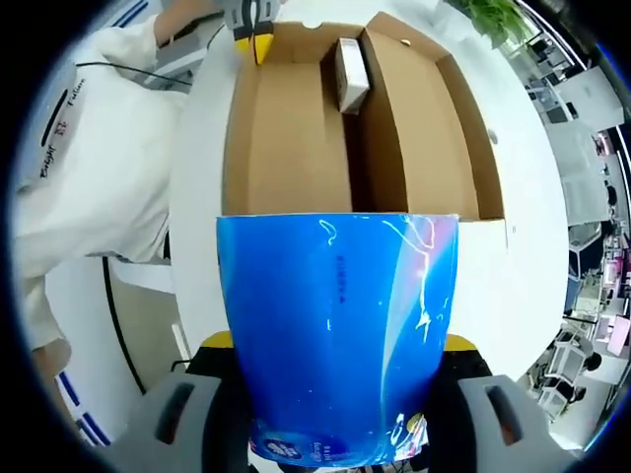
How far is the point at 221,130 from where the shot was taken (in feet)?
0.739

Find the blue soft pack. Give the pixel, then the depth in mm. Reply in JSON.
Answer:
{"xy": [338, 336], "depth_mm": 63}

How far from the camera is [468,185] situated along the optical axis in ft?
0.734

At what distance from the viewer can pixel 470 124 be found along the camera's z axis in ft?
0.715

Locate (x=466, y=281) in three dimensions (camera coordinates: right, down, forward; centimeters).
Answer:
(21.9, 6.7, 28.5)

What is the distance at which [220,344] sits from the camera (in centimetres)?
7.7

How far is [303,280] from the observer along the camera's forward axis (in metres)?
0.066

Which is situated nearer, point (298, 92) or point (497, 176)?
point (497, 176)

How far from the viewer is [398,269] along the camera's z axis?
0.214 ft

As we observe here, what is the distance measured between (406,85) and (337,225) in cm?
23.2

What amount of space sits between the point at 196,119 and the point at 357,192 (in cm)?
26.2

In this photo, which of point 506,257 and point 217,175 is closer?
point 217,175

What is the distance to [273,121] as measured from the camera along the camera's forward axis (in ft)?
0.771

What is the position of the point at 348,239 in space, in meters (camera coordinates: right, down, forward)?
(0.005, 0.000, 0.066)

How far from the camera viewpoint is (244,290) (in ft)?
0.217

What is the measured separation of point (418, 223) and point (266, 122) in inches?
9.96

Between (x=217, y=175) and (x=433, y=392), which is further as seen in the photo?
(x=217, y=175)

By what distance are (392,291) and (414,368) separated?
0.033 meters
